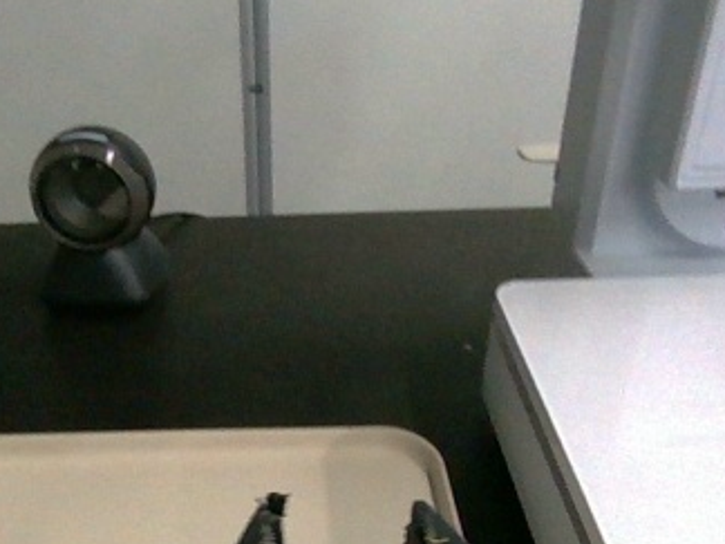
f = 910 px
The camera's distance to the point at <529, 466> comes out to 45.9 cm.
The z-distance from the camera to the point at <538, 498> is 44.2 cm.
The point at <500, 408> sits 51.4 cm from the camera.
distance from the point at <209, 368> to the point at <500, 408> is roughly 20.2 cm
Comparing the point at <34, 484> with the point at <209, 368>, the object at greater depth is the point at <209, 368>.
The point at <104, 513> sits 48.0 cm from the camera.
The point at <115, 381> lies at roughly 58.8 cm from the camera.
